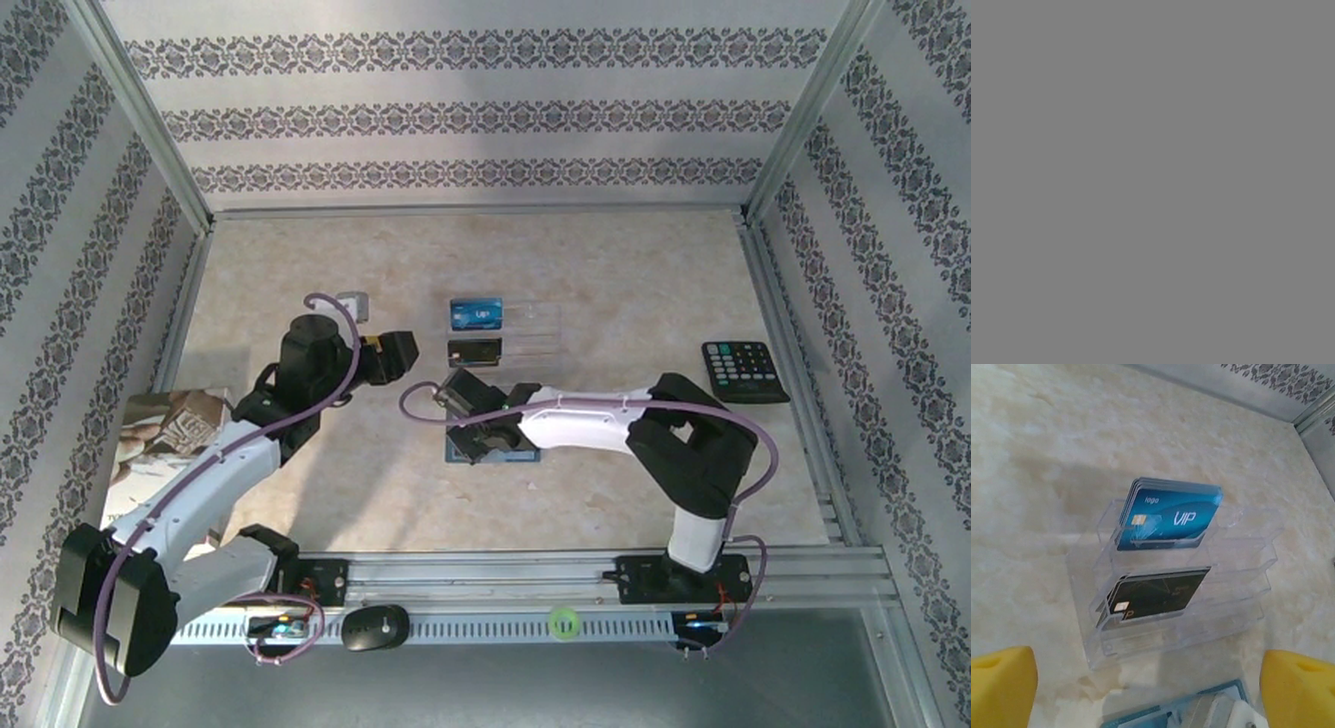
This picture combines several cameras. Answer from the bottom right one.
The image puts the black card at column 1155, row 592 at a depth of 26.9 centimeters.
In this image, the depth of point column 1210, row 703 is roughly 17.9 centimeters.
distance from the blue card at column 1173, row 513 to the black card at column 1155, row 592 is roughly 6.3 centimeters
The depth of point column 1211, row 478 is 49.4 centimeters.
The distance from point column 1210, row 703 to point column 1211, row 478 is 36.7 centimeters.
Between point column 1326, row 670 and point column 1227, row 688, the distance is 28.5 centimeters.
